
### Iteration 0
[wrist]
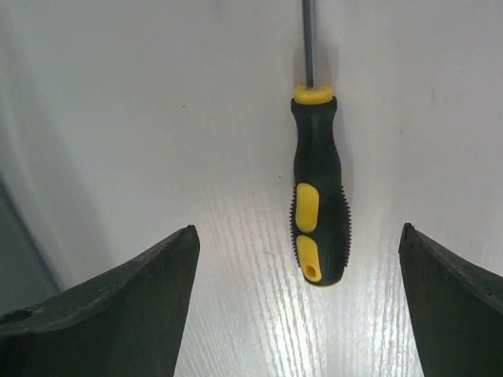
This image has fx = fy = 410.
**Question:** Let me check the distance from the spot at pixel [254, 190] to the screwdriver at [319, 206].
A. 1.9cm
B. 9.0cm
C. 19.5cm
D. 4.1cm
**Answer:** D

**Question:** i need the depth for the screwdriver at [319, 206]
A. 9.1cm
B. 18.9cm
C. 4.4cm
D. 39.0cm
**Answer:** B


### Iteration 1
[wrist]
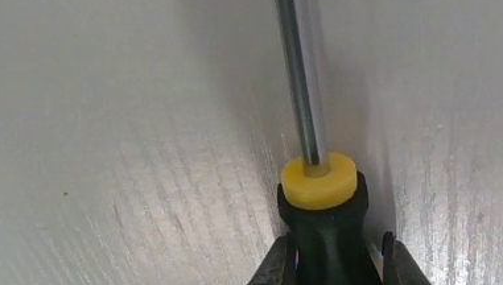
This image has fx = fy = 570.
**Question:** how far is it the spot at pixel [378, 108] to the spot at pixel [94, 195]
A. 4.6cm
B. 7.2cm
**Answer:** B

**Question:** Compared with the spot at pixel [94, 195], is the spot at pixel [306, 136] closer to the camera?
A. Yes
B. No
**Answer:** A

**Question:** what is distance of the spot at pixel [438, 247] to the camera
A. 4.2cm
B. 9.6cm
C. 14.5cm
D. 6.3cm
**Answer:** C


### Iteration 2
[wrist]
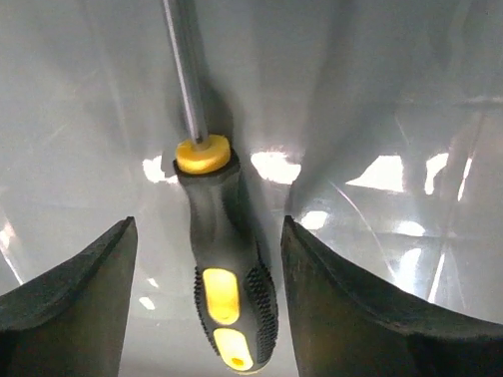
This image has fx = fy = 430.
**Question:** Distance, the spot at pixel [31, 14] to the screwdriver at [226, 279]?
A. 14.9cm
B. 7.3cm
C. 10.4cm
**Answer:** C

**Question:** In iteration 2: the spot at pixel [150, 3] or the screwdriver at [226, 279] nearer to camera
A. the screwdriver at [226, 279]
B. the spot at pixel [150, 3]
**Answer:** B

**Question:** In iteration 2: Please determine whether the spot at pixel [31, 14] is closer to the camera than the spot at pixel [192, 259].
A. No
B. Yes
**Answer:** B

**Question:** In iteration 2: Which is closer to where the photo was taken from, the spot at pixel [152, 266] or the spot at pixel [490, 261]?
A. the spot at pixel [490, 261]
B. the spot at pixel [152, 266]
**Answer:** A

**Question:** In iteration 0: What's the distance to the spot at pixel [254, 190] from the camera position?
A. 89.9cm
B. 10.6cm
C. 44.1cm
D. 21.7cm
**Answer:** D

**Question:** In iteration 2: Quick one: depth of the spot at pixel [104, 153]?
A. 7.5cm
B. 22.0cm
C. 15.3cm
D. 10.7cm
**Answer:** C

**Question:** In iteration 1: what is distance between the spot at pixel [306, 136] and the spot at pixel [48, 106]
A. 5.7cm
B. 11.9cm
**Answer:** A

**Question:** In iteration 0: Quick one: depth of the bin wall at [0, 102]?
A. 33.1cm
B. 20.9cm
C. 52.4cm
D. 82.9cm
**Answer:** B

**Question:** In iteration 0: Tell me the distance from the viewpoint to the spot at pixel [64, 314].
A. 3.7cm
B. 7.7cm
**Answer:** B

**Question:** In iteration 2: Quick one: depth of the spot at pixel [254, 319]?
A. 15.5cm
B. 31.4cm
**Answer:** A

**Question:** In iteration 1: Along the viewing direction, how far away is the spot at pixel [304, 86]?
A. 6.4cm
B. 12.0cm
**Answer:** B

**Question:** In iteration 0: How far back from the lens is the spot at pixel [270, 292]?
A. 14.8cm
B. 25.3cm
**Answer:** B

